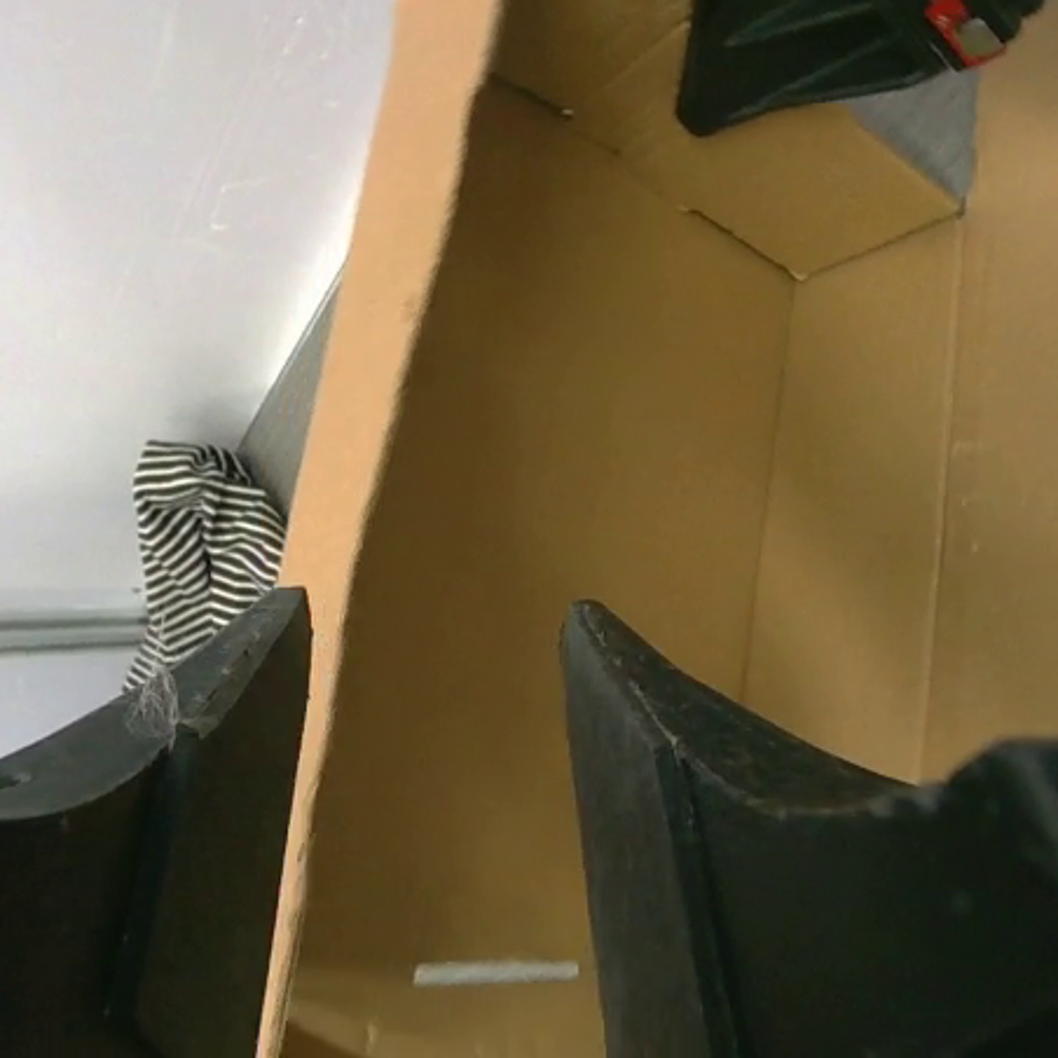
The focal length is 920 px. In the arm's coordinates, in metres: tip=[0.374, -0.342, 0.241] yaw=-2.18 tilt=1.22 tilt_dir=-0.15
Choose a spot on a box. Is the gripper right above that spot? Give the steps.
Box: pixel (850, 436)
Spot straight below the gripper: (928, 609)
Gap right in the image ≈ -0.027 m
Gap up in the image ≈ 0.058 m
Image right, in the arm's axes = (cos(yaw), sin(yaw)) = (cos(-2.18), sin(-2.18)) = (-0.572, -0.820)
Image up, in the arm's axes = (-sin(yaw), cos(yaw)) = (0.820, -0.572)
Move = gap right × image right + gap up × image up = -0.027 × (-0.572, -0.820) + 0.058 × (0.820, -0.572) = (0.063, -0.011) m
Target = tip + move = (0.374, -0.342) + (0.063, -0.011) = (0.437, -0.353) m
Distance to move = √(0.063² + (-0.011)²) = 0.064 m
Lined up (within 0.02 m)? 0.064 ≥ 0.02, so no
